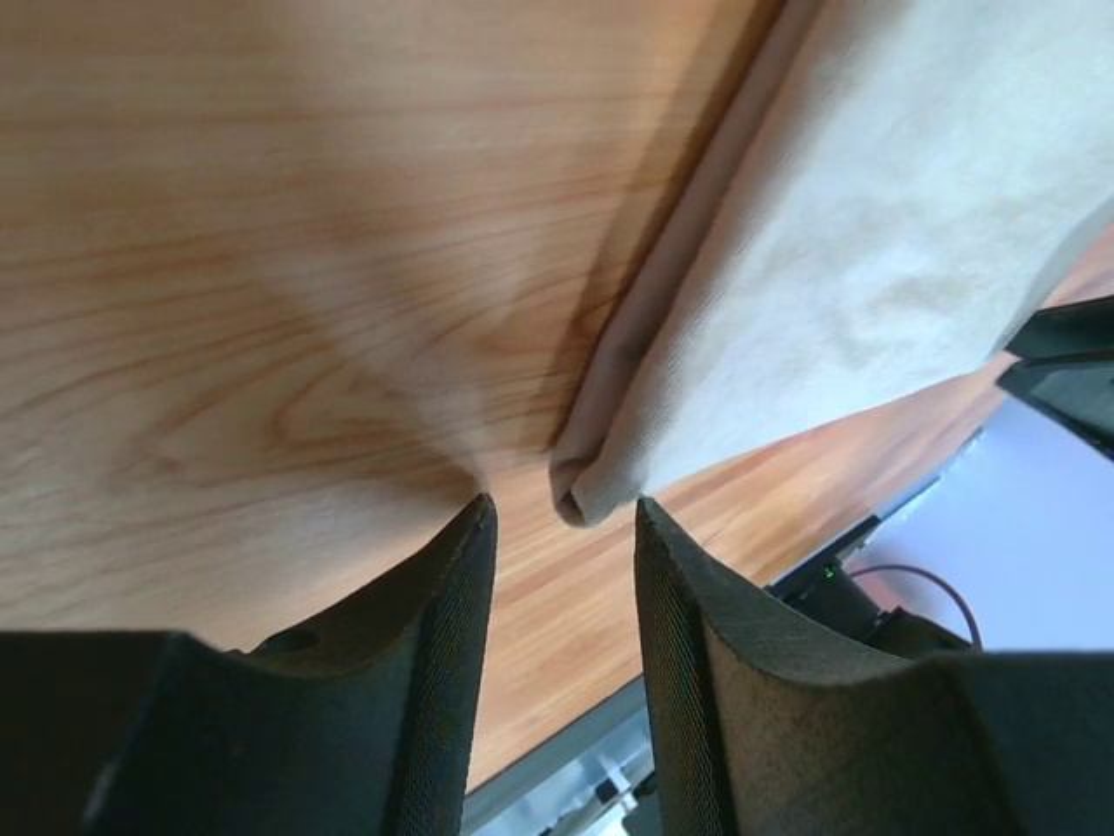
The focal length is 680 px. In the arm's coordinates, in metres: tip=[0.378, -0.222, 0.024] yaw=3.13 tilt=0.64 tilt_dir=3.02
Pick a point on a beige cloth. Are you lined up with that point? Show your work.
Beige cloth: at (923, 182)
Going straight down, the gripper lands at: (526, 471)
Gap right in the picture ≈ 0.094 m
Gap up in the picture ≈ 0.048 m
Picture right, in the arm's axes = (cos(yaw), sin(yaw)) = (cos(3.13), sin(3.13)) = (-1.000, 0.012)
Picture up, in the arm's axes = (-sin(yaw), cos(yaw)) = (-0.012, -1.000)
Move = gap right × picture right + gap up × picture up = 0.094 × (-1.000, 0.012) + 0.048 × (-0.012, -1.000) = (-0.095, -0.047) m
New position = tip + move = (0.378, -0.222) + (-0.095, -0.047) = (0.283, -0.269) m
Length of the move = √((-0.095)² + (-0.047)²) = 0.106 m
Lined up (within 0.02 m)? 0.106 ≥ 0.02, so no
